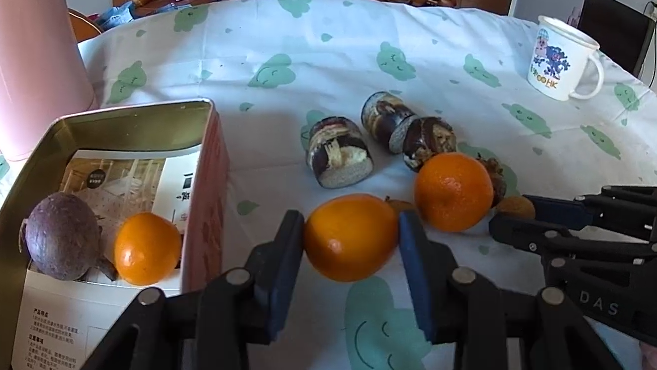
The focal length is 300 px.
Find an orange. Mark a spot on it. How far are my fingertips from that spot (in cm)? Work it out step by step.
Where the fingertips would meet: at (350, 221), depth ≈ 13.1 cm
Orange: at (352, 231), depth ≈ 10.5 cm
Forward = object depth - fingertip depth = 10.5 - 13.1 = -2.6 cm
Right of the fingertips ≈ 0.1 cm
Down from the fingertips ≈ -0.3 cm
Total distance = sqrt(forward^2 + right^2 + down^2) = sqrt((-2.6)^2 + 0.1^2 + (-0.3)^2) = 2.6 cm
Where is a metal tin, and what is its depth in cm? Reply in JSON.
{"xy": [167, 125], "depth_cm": 18.8}
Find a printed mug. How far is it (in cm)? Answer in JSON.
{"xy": [562, 49], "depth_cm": 30.8}
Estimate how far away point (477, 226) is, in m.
0.180
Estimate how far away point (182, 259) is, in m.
0.097
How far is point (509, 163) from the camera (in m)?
0.232
